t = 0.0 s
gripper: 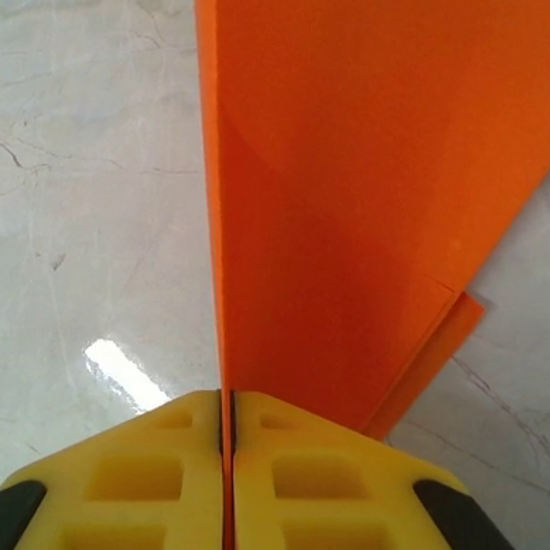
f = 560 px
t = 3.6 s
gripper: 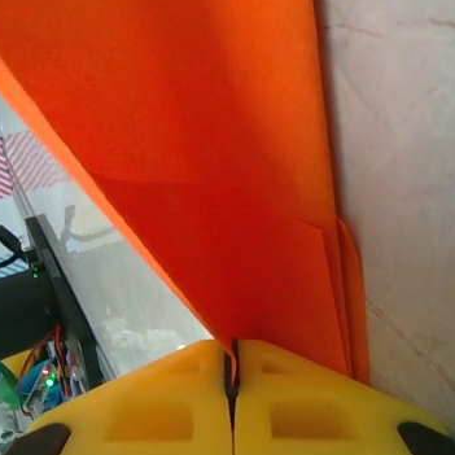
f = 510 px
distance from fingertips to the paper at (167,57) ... 2.2 inches
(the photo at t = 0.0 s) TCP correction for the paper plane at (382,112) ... 1.1 inches to the right; 1.8 inches up
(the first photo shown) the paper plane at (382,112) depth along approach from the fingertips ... 1.2 inches
